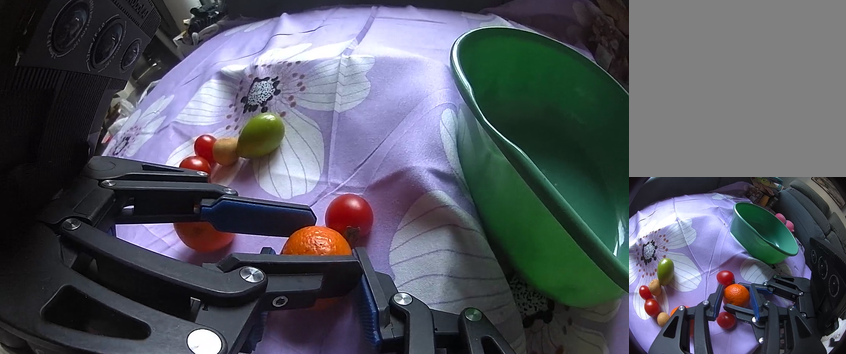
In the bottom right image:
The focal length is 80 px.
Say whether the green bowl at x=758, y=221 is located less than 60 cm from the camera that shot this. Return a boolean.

true

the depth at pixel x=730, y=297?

10.9 cm

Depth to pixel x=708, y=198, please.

28.0 cm

